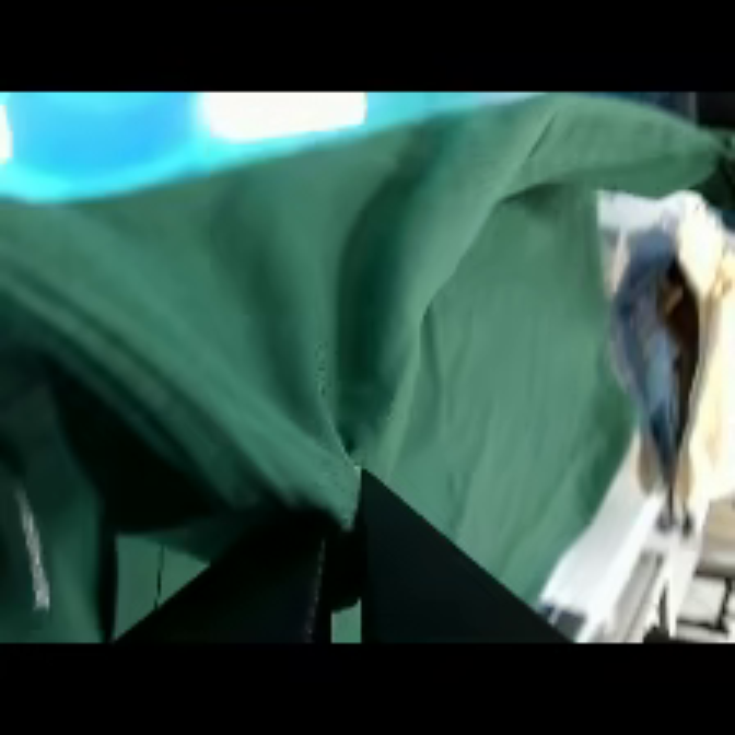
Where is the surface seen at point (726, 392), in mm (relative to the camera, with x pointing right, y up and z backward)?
(462, -14, -948)

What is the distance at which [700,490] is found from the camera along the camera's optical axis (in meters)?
0.992

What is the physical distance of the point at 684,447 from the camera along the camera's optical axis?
966mm

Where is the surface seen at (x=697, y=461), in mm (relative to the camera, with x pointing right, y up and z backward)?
(437, -100, -972)

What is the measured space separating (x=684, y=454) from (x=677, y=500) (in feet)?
0.241

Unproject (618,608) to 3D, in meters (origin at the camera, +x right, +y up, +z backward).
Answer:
(0.289, -0.239, -0.825)

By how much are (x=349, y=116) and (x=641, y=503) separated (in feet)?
2.210

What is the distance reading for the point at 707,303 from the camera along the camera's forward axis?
86.9 cm

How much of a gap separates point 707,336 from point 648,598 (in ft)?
0.990

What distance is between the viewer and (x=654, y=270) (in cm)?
84.3

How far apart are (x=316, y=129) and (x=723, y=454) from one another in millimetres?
836

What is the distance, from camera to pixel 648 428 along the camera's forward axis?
0.880m

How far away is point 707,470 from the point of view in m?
0.981

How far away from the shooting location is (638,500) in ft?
2.843

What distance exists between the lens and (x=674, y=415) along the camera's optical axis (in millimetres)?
939

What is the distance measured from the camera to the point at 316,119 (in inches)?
12.88
